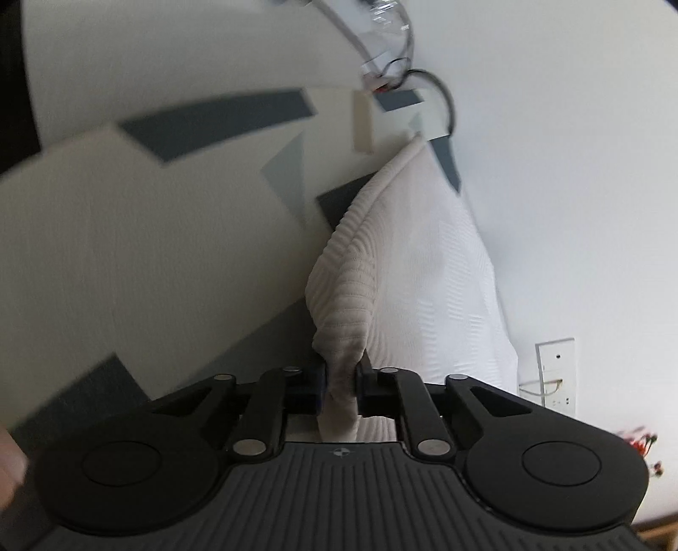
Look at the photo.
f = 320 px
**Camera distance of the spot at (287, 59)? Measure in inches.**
Approx. 7.5 inches.

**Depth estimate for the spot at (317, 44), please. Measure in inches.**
Approx. 8.8 inches.

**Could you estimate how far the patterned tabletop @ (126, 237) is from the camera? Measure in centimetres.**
Approx. 10.8 centimetres.

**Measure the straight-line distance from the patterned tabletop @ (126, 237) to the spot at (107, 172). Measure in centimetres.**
Approx. 2.9 centimetres.

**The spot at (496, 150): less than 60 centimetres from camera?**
Yes.

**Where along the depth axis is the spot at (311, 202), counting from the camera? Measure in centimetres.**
Approx. 20.4 centimetres.

